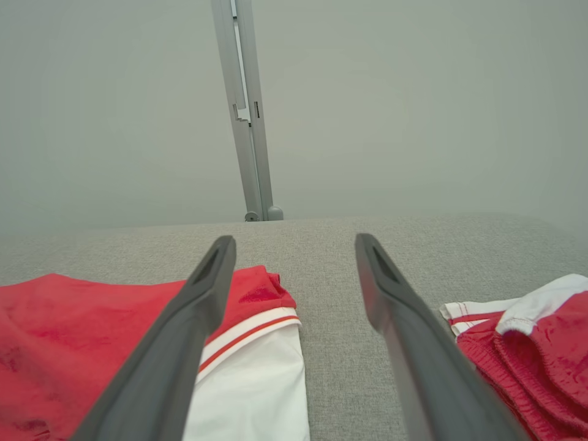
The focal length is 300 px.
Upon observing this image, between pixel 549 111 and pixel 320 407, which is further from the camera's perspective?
pixel 549 111

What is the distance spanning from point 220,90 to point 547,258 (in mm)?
626

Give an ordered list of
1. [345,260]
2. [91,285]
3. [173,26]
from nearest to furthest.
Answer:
[91,285], [345,260], [173,26]

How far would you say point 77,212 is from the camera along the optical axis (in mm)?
794

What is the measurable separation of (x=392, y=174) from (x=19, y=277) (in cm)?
71.1

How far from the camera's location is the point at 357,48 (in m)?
0.60

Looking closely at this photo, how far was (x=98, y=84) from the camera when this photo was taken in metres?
0.64

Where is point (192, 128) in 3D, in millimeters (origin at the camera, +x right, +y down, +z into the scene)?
(-234, -210, 683)

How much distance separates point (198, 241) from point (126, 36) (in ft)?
1.61

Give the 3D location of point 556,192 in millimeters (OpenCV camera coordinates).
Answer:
(630, -67, 729)

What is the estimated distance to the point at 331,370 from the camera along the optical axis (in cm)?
23.4

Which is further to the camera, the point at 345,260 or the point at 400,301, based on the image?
the point at 345,260

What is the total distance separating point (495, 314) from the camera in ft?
0.86

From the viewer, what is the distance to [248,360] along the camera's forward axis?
0.22 m

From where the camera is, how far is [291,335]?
24.5cm

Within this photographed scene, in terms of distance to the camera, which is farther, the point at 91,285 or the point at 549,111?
the point at 549,111

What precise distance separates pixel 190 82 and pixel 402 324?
0.69m

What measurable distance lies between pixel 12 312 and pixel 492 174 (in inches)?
34.18

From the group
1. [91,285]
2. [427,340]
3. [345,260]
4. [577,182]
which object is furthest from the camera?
[577,182]

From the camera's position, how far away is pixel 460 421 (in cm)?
5.4

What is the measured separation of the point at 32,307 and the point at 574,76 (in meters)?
0.95

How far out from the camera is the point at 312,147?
706mm

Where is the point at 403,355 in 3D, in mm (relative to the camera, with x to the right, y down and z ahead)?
(25, 31, 69)
